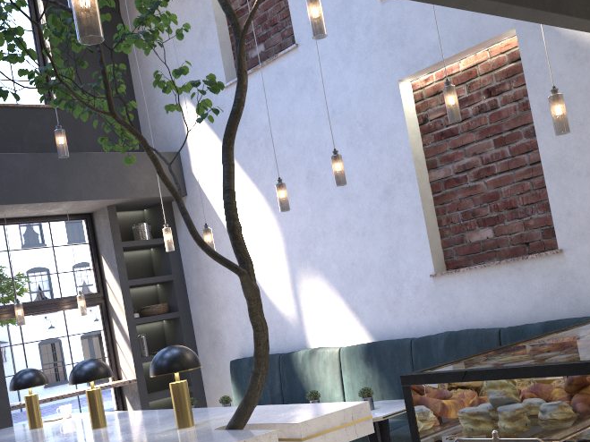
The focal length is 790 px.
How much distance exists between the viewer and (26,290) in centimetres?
844

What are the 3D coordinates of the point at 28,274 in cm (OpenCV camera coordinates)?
(-279, 56, 849)

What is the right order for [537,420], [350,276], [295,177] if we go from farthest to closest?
[295,177]
[350,276]
[537,420]

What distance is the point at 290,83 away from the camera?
7.48m

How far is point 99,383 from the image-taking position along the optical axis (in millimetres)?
8713

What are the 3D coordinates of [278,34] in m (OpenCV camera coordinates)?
(-0.15, -1.80, 7.79)

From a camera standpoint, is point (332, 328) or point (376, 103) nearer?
point (376, 103)

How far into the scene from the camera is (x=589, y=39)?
202 inches

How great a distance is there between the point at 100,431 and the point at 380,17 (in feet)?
12.9

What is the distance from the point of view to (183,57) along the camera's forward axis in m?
8.83

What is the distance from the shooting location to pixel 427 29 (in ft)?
20.2

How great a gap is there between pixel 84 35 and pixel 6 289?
638cm

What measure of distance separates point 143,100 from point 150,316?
2.56 meters

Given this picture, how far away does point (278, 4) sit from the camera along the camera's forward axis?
776cm

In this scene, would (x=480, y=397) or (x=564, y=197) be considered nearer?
(x=480, y=397)

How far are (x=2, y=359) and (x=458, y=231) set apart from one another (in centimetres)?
431

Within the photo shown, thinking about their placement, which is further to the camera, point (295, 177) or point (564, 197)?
point (295, 177)

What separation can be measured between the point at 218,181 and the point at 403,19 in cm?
296

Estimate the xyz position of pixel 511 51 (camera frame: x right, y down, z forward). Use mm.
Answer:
(1578, -1234, 5764)

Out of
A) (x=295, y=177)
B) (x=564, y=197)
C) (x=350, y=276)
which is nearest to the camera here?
(x=564, y=197)

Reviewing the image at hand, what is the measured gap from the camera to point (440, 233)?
6.39 metres

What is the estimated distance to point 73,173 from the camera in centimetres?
821

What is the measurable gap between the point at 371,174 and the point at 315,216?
2.70ft
